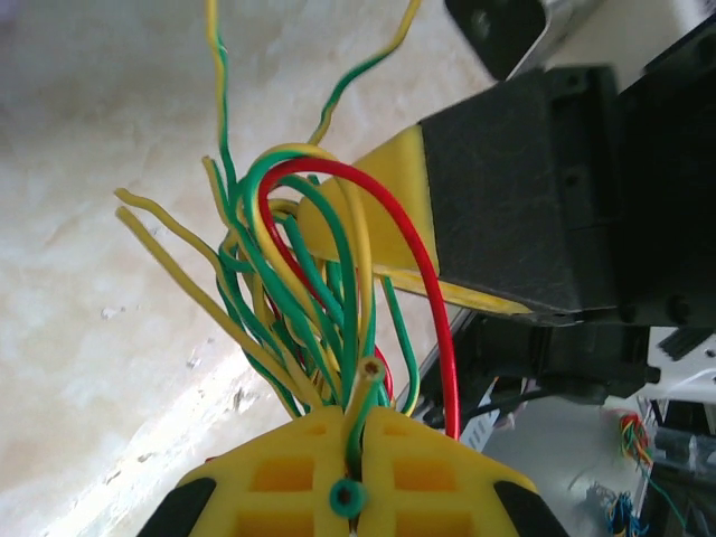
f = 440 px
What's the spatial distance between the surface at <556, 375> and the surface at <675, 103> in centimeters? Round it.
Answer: Approximately 30 centimeters.
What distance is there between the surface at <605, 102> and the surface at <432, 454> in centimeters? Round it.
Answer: Approximately 9 centimeters.
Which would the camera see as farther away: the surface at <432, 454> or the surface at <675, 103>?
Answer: The surface at <675, 103>.
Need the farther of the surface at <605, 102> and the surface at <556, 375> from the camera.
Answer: The surface at <556, 375>.
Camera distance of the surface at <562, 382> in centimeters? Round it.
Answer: Approximately 35 centimeters.
